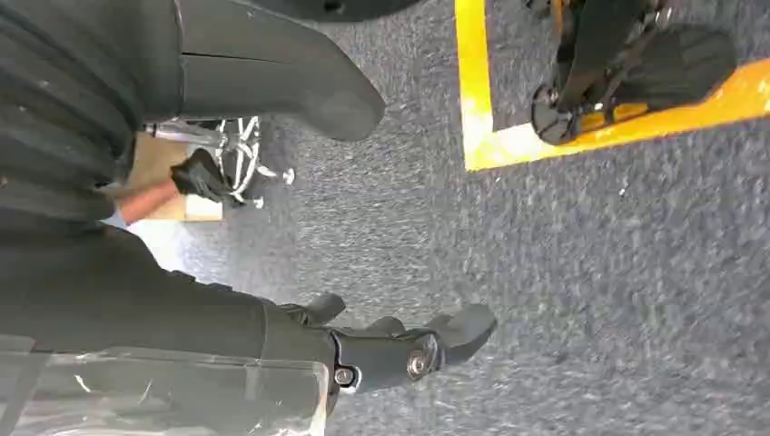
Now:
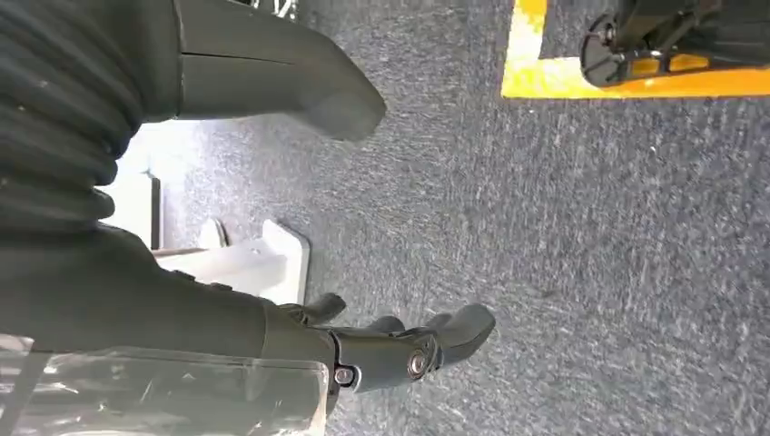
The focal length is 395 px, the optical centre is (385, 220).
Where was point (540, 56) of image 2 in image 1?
[494, 129]
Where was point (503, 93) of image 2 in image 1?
[468, 167]
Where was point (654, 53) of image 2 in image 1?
[596, 106]
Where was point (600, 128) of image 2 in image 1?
[567, 182]
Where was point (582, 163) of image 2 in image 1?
[560, 218]
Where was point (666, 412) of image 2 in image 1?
out of view
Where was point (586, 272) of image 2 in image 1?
[594, 326]
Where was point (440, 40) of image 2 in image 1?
[399, 131]
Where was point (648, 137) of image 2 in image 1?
[615, 182]
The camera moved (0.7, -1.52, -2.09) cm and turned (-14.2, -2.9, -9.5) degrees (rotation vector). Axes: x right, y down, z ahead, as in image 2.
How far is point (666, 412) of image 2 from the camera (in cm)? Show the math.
Match in image 1: out of view, so can't triangulate
Depth: about 51.5 cm
